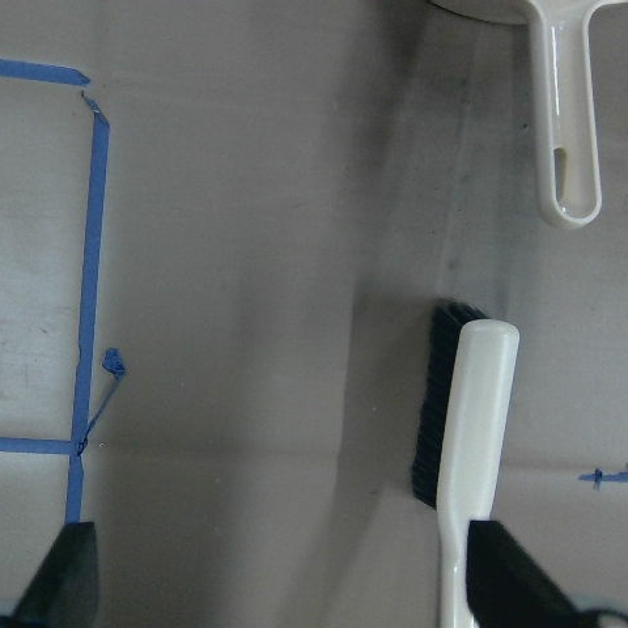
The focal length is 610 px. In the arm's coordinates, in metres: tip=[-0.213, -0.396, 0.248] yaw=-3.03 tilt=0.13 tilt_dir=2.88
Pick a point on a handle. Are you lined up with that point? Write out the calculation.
Handle: at (487, 352)
Going straight down, the gripper lands at: (211, 344)
Offset right in the picture ≈ 0.166 m
Offset up in the picture ≈ 0.002 m
Picture right, in the arm's axes = (cos(yaw), sin(yaw)) = (cos(-3.03), sin(-3.03)) = (-0.994, -0.111)
Picture up, in the arm's axes = (-sin(yaw), cos(yaw)) = (0.111, -0.994)
Move = offset right × picture right + offset up × picture up = 0.166 × (-0.994, -0.111) + 0.002 × (0.111, -0.994) = (-0.165, -0.020) m
New position = tip + move = (-0.213, -0.396) + (-0.165, -0.020) = (-0.378, -0.416) m
Length of the move = √((-0.165)² + (-0.020)²) = 0.166 m
Lined up (within 0.02 m)? 0.166 ≥ 0.02, so no
